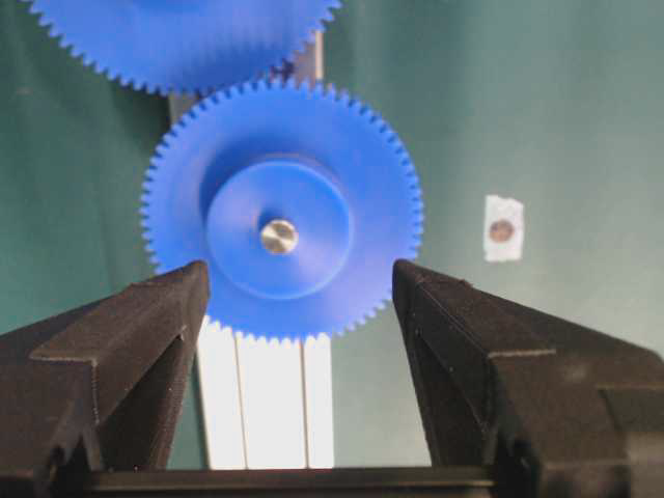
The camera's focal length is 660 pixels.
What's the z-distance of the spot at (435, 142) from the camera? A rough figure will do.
Maybe 0.30 m.
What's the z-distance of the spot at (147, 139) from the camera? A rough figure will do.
Maybe 0.30 m.
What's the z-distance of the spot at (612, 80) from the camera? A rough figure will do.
Maybe 0.29 m.
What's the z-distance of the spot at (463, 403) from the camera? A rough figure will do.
Maybe 0.13 m.
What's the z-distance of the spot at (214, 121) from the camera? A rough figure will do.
Maybe 0.21 m.
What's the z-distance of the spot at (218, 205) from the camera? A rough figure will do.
Maybe 0.21 m.
